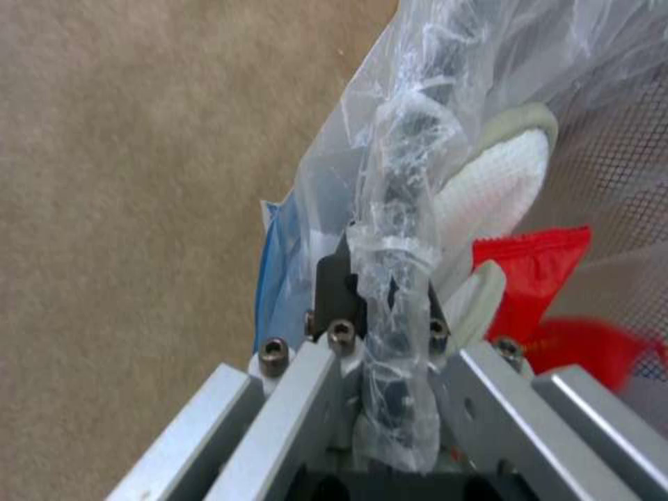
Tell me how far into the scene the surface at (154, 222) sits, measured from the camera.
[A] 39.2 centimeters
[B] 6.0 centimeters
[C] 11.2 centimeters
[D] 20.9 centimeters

A

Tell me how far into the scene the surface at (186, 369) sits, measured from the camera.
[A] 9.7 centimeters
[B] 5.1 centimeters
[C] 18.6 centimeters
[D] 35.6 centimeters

D

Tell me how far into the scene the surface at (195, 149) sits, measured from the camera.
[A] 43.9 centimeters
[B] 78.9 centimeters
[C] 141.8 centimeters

A

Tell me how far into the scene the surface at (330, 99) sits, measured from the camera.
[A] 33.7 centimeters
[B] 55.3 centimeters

B

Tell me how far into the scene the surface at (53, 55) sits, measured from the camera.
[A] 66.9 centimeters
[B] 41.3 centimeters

B

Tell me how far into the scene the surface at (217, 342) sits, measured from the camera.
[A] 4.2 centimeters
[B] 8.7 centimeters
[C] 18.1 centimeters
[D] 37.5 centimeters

D

